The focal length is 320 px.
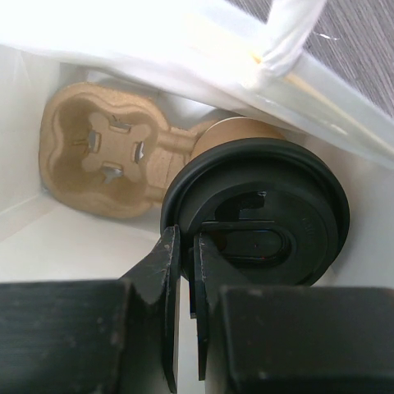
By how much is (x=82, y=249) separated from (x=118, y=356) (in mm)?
230

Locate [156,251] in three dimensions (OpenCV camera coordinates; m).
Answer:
(-0.014, 0.018, 0.109)

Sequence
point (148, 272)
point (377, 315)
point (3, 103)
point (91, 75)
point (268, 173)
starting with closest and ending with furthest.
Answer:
1. point (377, 315)
2. point (148, 272)
3. point (268, 173)
4. point (3, 103)
5. point (91, 75)

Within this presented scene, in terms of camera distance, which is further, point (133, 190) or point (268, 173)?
point (133, 190)

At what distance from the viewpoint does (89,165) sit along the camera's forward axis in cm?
29.9

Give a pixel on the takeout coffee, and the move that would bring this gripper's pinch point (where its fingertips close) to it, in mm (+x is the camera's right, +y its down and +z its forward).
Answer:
(275, 197), offset (37, -18, -15)

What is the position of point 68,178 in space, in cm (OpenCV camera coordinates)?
(-11.5, -1.7, 28.6)

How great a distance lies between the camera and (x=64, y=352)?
30 mm

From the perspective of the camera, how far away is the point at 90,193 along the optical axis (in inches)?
11.30

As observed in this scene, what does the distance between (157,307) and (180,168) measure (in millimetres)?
221

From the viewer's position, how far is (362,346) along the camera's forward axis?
0.099 ft

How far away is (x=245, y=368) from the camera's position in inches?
1.30

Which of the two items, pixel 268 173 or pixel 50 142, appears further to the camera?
pixel 50 142

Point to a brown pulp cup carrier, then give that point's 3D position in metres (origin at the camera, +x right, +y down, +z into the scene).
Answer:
(99, 152), at (-0.091, -0.042, 0.299)

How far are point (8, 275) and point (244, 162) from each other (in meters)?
0.168

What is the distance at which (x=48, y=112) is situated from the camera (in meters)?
0.260

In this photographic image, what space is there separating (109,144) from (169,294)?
23.7 cm

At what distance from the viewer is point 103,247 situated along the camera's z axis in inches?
10.44

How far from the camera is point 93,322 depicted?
34mm
